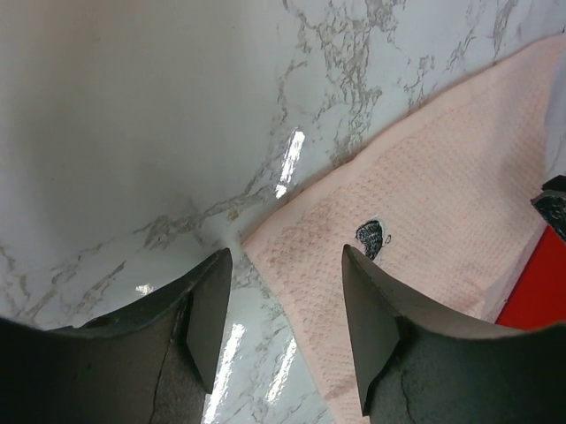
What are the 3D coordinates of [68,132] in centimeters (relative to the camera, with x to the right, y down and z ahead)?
(-6.6, -2.4, 10.3)

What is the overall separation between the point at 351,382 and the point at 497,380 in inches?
9.59

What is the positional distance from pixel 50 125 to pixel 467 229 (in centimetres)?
26.9

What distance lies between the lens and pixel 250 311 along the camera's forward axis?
17.4cm

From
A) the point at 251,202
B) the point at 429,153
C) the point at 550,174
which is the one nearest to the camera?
the point at 251,202

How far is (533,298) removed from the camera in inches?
14.40

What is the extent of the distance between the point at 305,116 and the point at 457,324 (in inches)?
4.03

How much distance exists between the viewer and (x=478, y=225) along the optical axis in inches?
10.79

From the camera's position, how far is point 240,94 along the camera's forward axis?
127mm

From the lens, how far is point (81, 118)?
103 mm

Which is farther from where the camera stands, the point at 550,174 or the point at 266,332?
the point at 550,174

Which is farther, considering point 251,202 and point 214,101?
point 251,202

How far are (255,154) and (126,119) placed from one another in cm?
4.9

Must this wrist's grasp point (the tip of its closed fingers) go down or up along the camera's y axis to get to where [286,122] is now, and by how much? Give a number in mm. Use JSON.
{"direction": "up", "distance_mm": 56}

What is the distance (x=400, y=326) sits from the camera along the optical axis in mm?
73

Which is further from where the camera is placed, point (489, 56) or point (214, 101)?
point (489, 56)

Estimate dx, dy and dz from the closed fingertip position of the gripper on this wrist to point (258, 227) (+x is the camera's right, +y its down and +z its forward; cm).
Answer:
(-1.2, -1.2, 0.7)

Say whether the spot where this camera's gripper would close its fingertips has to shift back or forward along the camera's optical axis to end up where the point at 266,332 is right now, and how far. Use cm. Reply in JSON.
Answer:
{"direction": "forward", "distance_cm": 3.8}

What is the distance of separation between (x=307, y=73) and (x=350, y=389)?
0.23 meters

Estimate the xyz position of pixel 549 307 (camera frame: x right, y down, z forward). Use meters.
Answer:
(0.269, 0.097, 0.352)

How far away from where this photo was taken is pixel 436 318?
0.08 m

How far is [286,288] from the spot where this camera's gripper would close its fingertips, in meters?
0.04

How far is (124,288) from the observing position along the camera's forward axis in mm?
132

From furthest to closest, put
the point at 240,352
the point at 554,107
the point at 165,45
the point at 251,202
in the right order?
the point at 554,107 → the point at 240,352 → the point at 251,202 → the point at 165,45

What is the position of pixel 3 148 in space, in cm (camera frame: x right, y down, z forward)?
(-8.0, -1.8, 9.6)

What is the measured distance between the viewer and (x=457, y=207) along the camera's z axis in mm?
244

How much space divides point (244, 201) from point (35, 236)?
73mm
